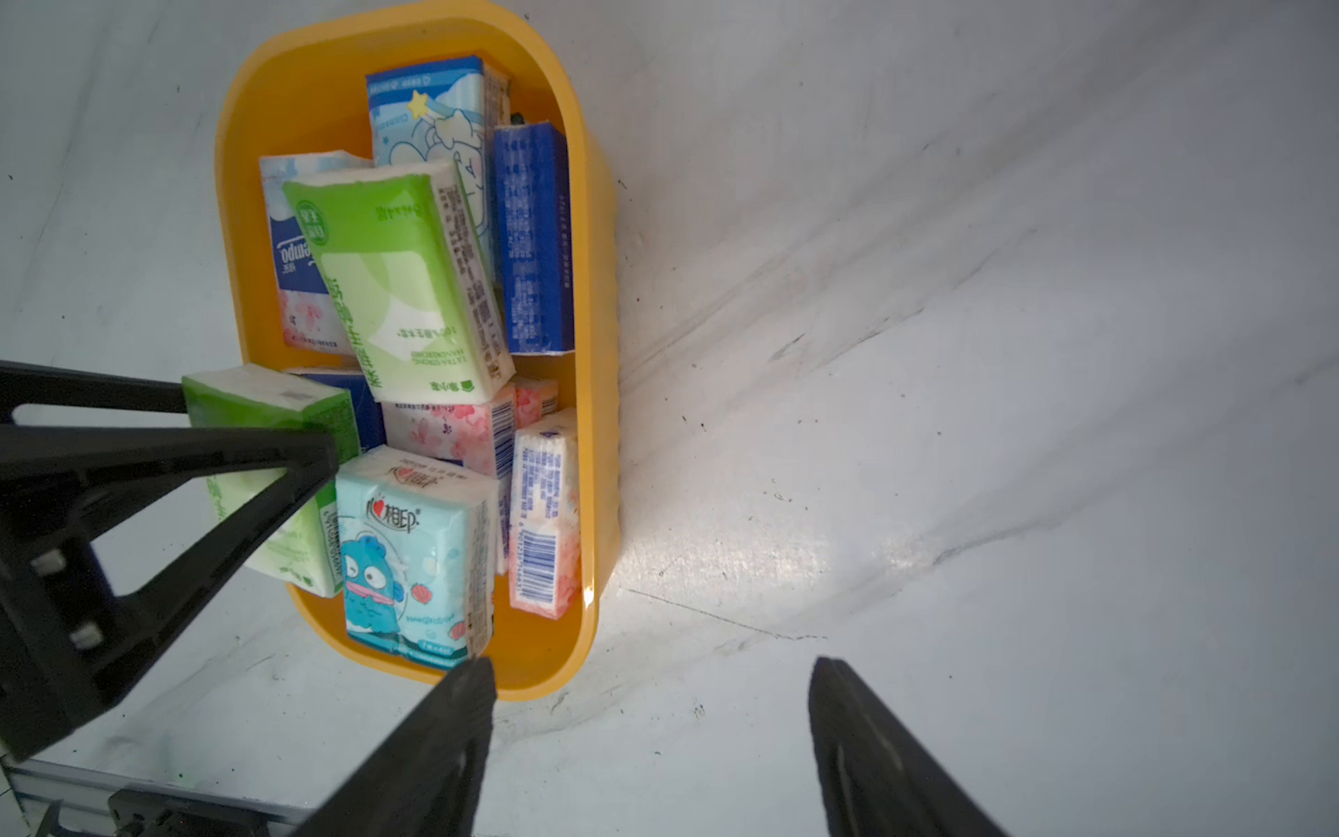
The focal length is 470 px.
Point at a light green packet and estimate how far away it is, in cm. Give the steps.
Pixel: (388, 228)
Edge pixels: (335, 306), (482, 264)
Span in pixels = sqrt((482 - 335)^2 + (306 - 264)^2) = 153 px
True span: about 5.1 cm
Distance from the camera = focal length * true span / span in pixels = 470 * 5.1 / 153 = 15.7 cm
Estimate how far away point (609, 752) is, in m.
0.27
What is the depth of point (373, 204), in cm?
14.1
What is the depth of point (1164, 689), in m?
0.19
